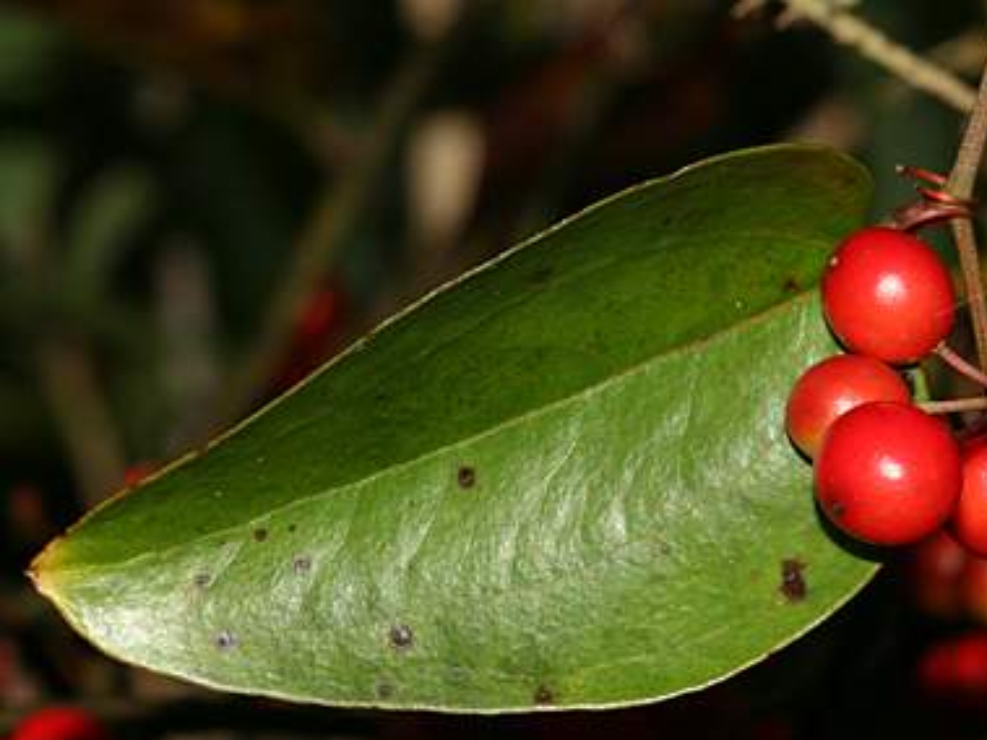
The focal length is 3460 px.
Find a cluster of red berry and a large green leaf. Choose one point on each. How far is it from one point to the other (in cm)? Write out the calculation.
Cluster of red berry: at (917, 446), depth ≈ 21.5 cm
Large green leaf: at (511, 475), depth ≈ 22.8 cm
Offset in the image plane ≈ 2.6 cm
Depth offset = 22.8 - 21.5 = 1.3 cm
Distance = sqrt(offset in the image plane^2 + depth offset^2) = sqrt(2.6^2 + 1.3^2) = 2.9 cm
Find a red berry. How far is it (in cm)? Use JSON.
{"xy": [886, 472], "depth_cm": 21.3}
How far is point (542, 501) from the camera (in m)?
0.227
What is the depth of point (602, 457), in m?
0.228
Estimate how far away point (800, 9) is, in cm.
27.2
